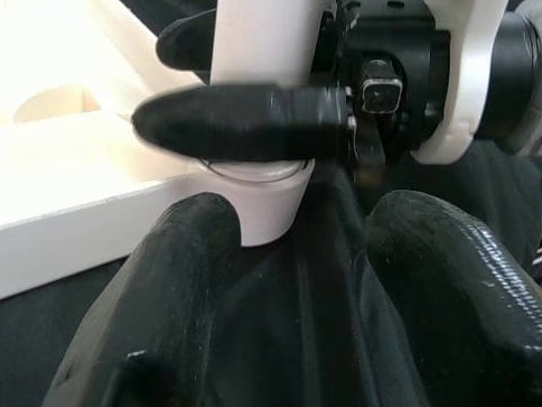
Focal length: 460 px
which is deeper the spot at pixel 411,331 or the spot at pixel 375,326
A. the spot at pixel 411,331
B. the spot at pixel 375,326
B. the spot at pixel 375,326
Give me the range from the camera to the spot at pixel 57,71.
A. 46 centimeters
B. 11 centimeters
C. 23 centimeters
C. 23 centimeters
Assess if the spot at pixel 398,248 is at a larger distance from the camera than the spot at pixel 5,317.
A. No
B. Yes
A. No
Looking at this photo, what's the depth of the spot at pixel 492,74?
A. 14 centimeters
B. 30 centimeters
A. 14 centimeters
What's the depth of the spot at pixel 488,164 in this frame?
A. 28 centimeters
B. 58 centimeters
C. 13 centimeters
D. 122 centimeters
A. 28 centimeters
